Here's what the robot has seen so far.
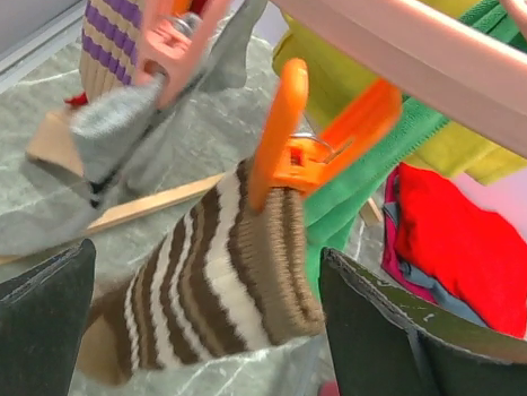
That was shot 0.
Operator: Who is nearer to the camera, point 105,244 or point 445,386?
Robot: Point 445,386 is closer.
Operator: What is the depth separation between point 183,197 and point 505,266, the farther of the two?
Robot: 27.6 cm, approximately.
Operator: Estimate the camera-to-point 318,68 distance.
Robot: Close to 48.0 cm.
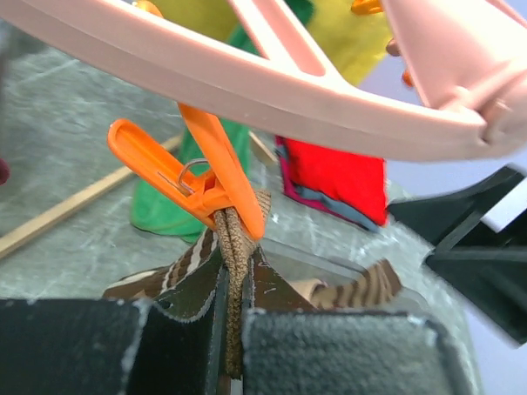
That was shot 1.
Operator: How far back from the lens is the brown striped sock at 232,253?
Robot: It's 11.0 cm away.
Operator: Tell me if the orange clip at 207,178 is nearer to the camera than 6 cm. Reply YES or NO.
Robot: NO
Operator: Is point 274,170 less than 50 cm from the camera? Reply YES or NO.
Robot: NO
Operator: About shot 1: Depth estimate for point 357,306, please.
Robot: It's about 56.4 cm away.
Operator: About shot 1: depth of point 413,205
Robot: Its depth is about 31.5 cm.
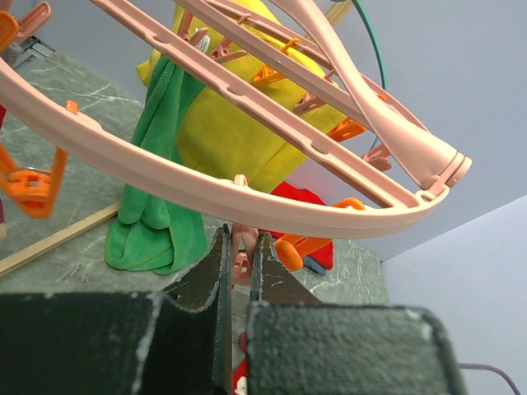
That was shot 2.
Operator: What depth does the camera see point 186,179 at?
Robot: Approximately 10.3 cm.
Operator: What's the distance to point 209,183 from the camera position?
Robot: Roughly 10.3 cm.
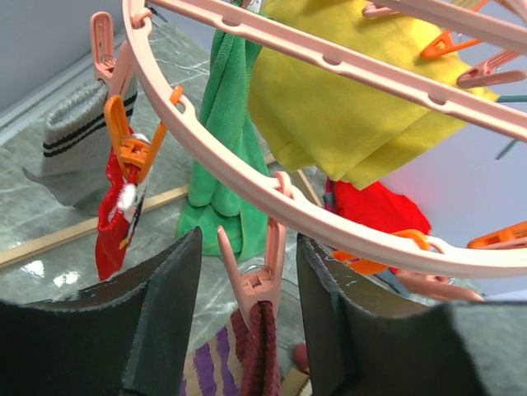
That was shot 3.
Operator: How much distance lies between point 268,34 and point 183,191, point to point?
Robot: About 36.6 cm, straight-line.
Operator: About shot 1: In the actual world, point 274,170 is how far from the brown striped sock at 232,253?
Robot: roughly 59.6 cm
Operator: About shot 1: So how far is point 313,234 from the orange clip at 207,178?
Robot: Approximately 58.3 cm.
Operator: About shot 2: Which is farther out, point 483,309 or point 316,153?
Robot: Point 483,309, it's more distant.
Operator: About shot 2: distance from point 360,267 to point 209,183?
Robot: 101.0 cm or so.
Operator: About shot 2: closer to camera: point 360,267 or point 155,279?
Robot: point 155,279
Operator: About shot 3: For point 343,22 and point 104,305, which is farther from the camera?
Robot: Point 343,22, by depth.
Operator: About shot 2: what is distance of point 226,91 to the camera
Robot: Approximately 18.7 cm.
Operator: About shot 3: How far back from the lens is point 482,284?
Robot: Close to 94.9 cm.
